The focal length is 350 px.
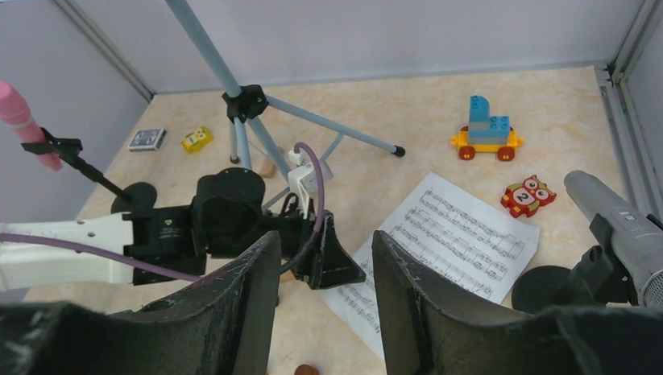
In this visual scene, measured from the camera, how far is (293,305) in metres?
0.568

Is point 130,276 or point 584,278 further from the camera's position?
point 130,276

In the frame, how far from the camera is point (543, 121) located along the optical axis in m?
0.630

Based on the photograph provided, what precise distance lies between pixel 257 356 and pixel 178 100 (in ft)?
3.347

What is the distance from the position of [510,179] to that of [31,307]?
2.112 feet

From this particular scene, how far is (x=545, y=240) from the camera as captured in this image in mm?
516

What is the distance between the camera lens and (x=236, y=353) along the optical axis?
0.078 meters

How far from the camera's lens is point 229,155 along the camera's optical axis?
804mm

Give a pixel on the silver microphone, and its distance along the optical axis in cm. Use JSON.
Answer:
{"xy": [630, 235], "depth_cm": 25.6}

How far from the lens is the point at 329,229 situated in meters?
0.431

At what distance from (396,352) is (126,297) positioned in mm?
723

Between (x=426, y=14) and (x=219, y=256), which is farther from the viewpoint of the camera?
(x=426, y=14)

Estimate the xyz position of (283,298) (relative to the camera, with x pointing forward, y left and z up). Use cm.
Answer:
(57.9, 7.9, -18.6)

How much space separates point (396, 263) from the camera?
0.103m

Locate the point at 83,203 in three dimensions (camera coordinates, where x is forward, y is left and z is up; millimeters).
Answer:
(903, 644, -41)

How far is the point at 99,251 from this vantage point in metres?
0.339

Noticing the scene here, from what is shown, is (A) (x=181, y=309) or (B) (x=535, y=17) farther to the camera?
(B) (x=535, y=17)

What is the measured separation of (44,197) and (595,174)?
113.6cm
